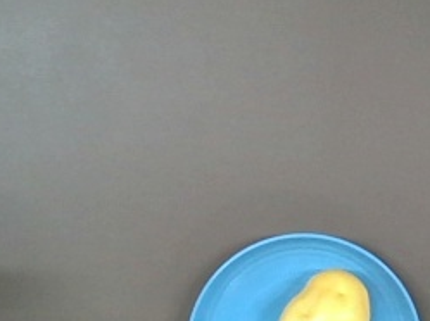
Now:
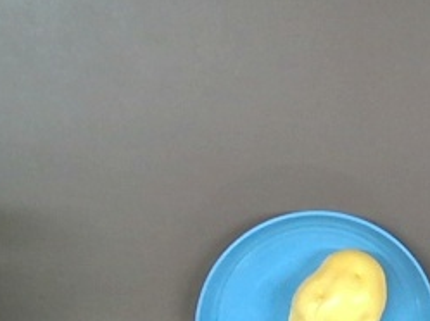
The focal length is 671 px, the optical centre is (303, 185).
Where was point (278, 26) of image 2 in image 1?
[258, 58]
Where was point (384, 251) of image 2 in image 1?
[367, 270]
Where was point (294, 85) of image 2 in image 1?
[274, 114]
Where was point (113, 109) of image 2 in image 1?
[102, 142]
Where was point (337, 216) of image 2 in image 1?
[320, 238]
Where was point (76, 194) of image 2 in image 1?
[69, 225]
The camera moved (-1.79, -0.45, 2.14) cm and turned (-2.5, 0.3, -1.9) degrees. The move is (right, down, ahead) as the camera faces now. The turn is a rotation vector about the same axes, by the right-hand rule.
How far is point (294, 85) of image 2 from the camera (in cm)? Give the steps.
In image 1: (274, 114)
Lens distortion: small
With the camera's turn undone = (274, 114) rotated by (2.5, -0.3, 1.9) degrees = (273, 83)
Shift in x = 273 - 294 = -21 px
Pixels from centre = 273 - 303 = -30 px
Depth = (focal length * move right - pixels from centre * move ahead) / shift = (671 * (-1.79) - (-30) * 2.14) / (-21) = (-1201.09 - (-64.2)) / (-21) = -1136.89 / (-21) = 54.1 cm
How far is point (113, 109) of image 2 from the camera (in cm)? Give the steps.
In image 1: (102, 142)
Lens distortion: small
With the camera's turn undone = (102, 142) rotated by (2.5, -0.3, 1.9) degrees = (99, 106)
Shift in x = 99 - 113 = -14 px
Pixels from centre = 99 - 303 = -204 px
Depth = (focal length * move right - pixels from centre * move ahead) / shift = (671 * (-1.79) - (-204) * 2.14) / (-14) = (-1201.09 - (-436.56)) / (-14) = -764.53 / (-14) = 54.6 cm
